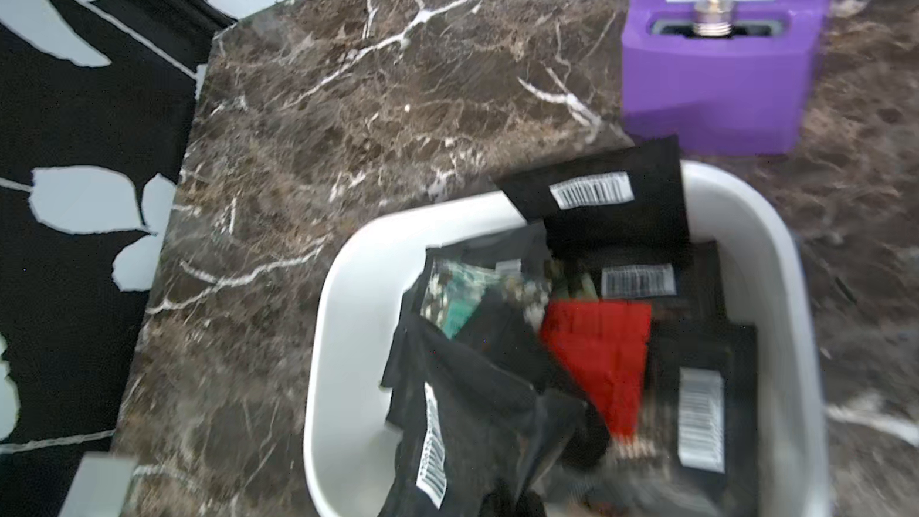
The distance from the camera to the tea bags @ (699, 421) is 16.7 cm.
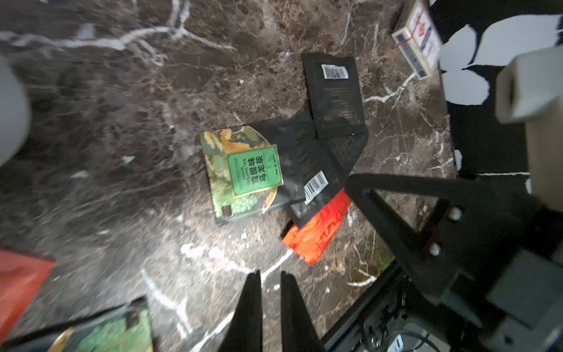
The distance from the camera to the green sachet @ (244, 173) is 18.1 cm.
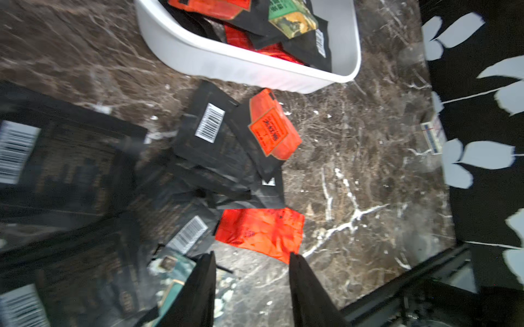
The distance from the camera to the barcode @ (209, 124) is 16.9 cm.
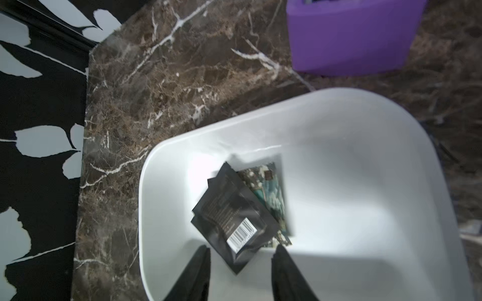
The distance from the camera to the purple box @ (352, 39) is 12.4 cm.
